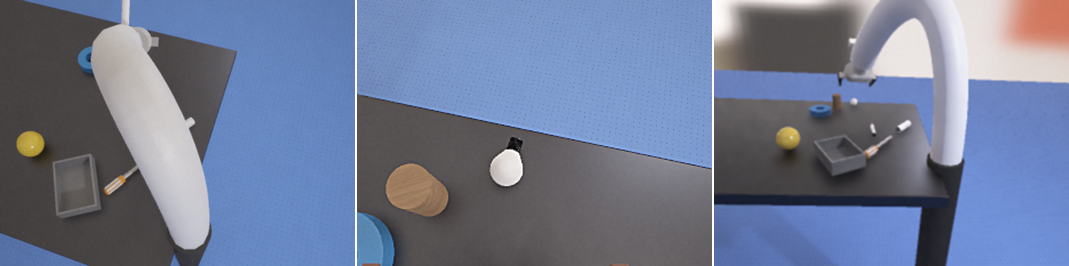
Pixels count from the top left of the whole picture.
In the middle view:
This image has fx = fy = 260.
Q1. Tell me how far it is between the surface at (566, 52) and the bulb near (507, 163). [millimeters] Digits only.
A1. 1187

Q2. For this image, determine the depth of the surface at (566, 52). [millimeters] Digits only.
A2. 1304

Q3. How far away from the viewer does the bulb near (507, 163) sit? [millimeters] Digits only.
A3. 197

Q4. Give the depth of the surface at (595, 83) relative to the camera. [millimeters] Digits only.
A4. 1246

